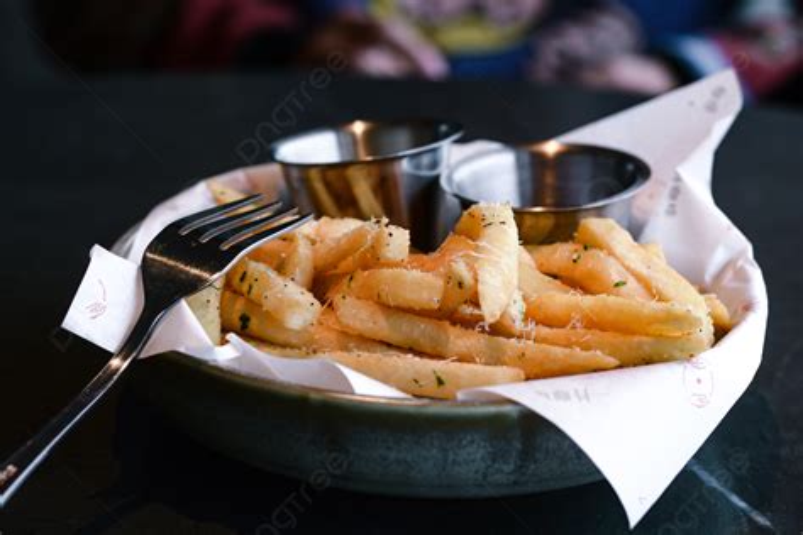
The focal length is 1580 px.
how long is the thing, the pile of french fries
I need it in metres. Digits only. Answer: 0.151
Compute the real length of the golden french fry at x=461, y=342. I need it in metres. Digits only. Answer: 0.081
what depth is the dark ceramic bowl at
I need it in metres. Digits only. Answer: 0.422
